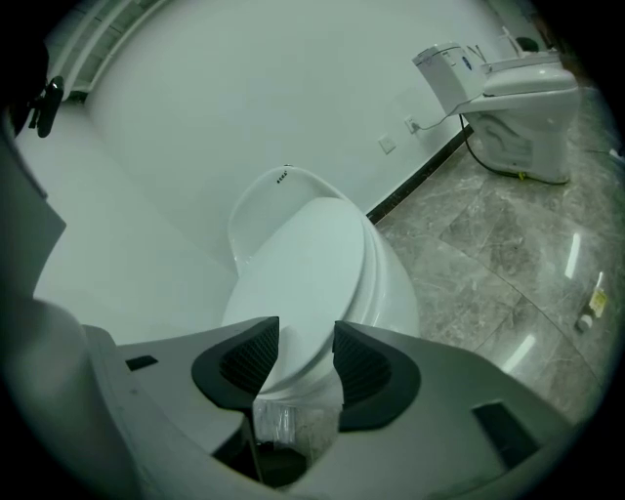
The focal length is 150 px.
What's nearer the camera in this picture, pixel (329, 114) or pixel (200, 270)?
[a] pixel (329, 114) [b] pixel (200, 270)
[a] pixel (329, 114)
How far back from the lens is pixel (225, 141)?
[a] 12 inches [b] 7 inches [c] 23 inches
[c] 23 inches
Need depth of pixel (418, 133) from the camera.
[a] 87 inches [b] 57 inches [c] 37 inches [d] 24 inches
[d] 24 inches
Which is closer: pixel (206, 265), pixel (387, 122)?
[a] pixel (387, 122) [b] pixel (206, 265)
[a] pixel (387, 122)
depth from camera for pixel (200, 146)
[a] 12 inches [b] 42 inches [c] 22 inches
[c] 22 inches
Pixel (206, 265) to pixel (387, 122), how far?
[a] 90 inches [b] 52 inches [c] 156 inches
[b] 52 inches
